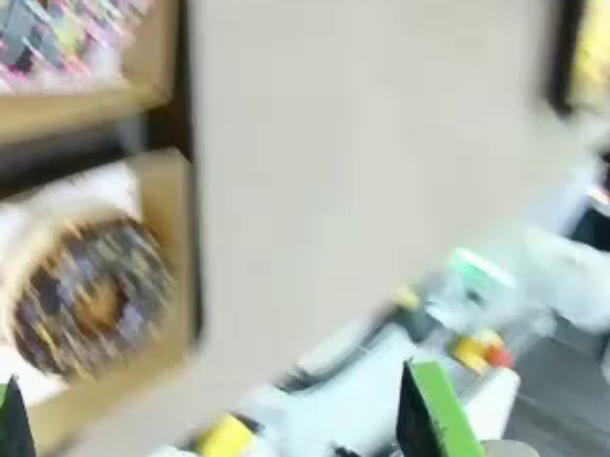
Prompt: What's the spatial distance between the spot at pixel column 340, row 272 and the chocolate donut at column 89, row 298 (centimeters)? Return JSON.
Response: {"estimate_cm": 26.8}

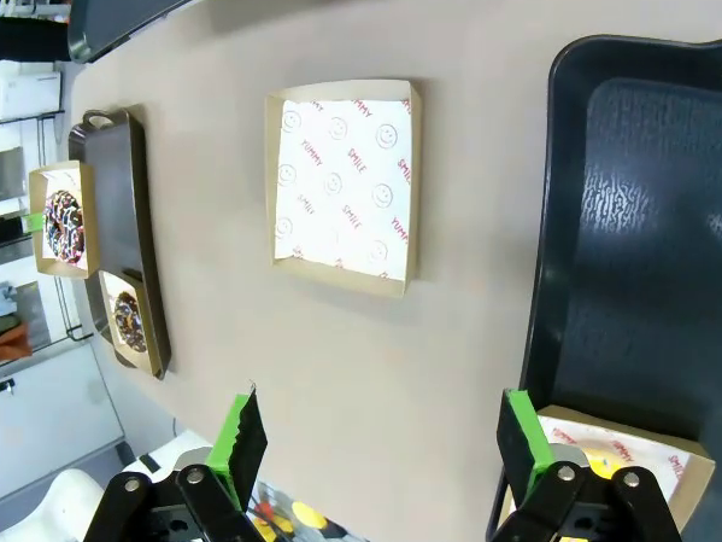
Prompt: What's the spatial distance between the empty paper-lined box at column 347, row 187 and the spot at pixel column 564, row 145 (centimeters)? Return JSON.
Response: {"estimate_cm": 16.6}

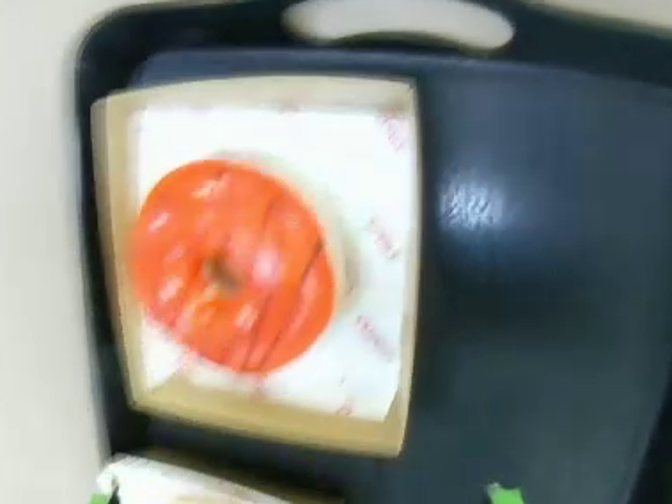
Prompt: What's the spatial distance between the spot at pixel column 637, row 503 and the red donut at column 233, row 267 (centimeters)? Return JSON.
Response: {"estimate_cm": 20.8}

